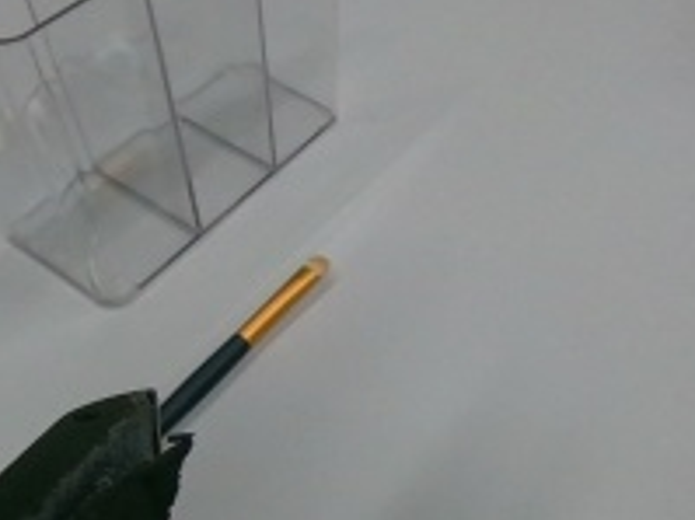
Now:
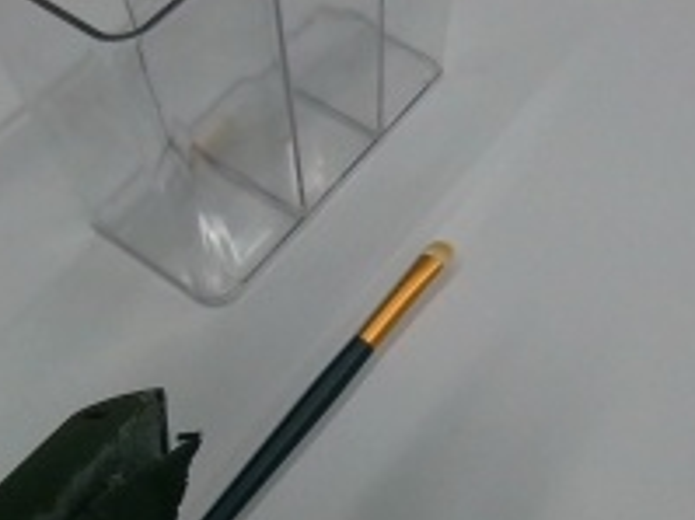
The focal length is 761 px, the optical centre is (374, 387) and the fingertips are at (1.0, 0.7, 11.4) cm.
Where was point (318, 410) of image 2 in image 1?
[194, 397]
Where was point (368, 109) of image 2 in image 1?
[263, 145]
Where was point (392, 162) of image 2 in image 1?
[286, 192]
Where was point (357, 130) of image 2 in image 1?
[254, 163]
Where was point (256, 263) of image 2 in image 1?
[153, 272]
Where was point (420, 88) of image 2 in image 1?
[315, 132]
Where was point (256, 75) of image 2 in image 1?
[167, 121]
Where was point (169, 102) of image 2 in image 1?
[82, 137]
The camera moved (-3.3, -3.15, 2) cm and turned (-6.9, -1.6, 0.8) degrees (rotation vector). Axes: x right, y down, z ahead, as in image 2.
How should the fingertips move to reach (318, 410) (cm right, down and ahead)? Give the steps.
In image 1: (194, 397)
Lens distortion: small
Corrected for the turn = (194, 397) rotated by (6.9, 1.6, -0.8) degrees = (215, 308)
Disparity in x = 215 − 318 = -103 px
Pixels from centre = 215 − 374 = -159 px
Depth = (focal length × move right − pixels from centre × move ahead) / disparity = (761 × (-3.3) − (-159) × 2) / (-103) = (-2511.3 − (-318)) / (-103) = -2193.3 / (-103) = 21.3 cm
Right of the camera = (x − centre x) × depth / focal length = (318 − 374) × 21.3 / 761 = -1.6 cm
Down from the camera = (y − centre y) × depth / focal length = (410 − 387) × 21.3 / 761 = 0.6 cm
From the fingertips = (right, down, depth) − fingertips = (-1.6, 0.6, 21.3) − (1.0, 0.7, 11.4) = (-2.6, -0.1, 9.9) cm
Is that point where the fingertips would close? no
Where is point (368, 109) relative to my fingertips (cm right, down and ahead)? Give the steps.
In image 1: (263, 145)
Lens distortion: small
Corrected for the turn = (263, 145) rotated by (6.9, 1.6, -0.8) degrees = (276, 42)
Disparity in x = 276 − 368 = -92 px
Pixels from centre = 276 − 374 = -98 px
Depth = (focal length × move right − pixels from centre × move ahead) / disparity = (761 × (-3.3) − (-98) × 2) / (-92) = (-2511.3 − (-196)) / (-92) = -2315.3 / (-92) = 25.2 cm
Right of the camera = (x − centre x) × depth / focal length = (368 − 374) × 25.2 / 761 = -0.2 cm
Down from the camera = (y − centre y) × depth / focal length = (109 − 387) × 25.2 / 761 = -9.2 cm
From the fingertips = (right, down, depth) − fingertips = (-0.2, -9.2, 25.2) − (1.0, 0.7, 11.4) = (-1.2, -9.9, 13.8) cm
Is that point where the fingertips would close? no
